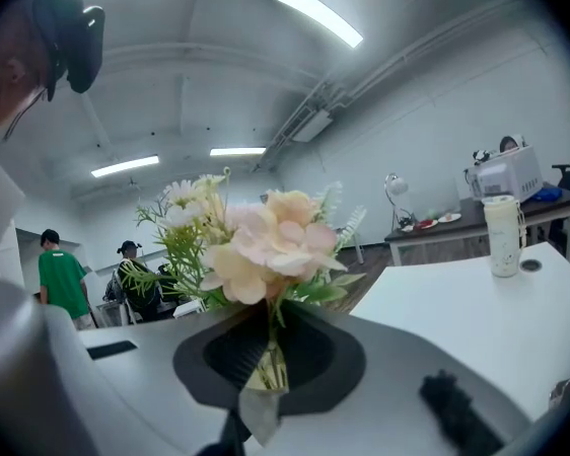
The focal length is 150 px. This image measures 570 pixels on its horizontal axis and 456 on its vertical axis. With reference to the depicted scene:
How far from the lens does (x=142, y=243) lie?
2681mm

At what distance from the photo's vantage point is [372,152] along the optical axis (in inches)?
99.94

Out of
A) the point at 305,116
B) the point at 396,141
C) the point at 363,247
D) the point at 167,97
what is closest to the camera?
the point at 167,97

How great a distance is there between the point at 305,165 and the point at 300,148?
1.657 feet

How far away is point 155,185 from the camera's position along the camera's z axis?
293.6 cm

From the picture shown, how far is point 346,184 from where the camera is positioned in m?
3.19

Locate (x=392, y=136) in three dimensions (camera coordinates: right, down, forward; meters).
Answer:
(1.912, -1.594, 2.166)

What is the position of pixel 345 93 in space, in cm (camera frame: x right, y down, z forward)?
(106.0, -225.9, 200.2)

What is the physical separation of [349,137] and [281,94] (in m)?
1.59

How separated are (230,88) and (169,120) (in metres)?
1.18

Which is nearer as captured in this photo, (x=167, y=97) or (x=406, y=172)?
(x=167, y=97)

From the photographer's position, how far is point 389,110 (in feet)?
6.58

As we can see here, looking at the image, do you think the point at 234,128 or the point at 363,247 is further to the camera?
the point at 363,247

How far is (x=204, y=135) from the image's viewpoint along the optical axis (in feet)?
8.43

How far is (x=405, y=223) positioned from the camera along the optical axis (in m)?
0.95

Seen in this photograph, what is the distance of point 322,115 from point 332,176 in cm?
137.7

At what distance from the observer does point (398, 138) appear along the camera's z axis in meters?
2.10

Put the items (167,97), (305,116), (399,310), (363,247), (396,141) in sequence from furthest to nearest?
(363,247) > (305,116) > (396,141) > (167,97) > (399,310)

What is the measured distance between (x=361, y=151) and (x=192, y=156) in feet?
12.14

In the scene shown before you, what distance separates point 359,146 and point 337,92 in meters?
1.10

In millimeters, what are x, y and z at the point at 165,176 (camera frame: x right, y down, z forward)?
(-2907, -1251, 3020)

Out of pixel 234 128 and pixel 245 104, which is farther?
pixel 234 128

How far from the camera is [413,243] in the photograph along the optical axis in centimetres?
80.9
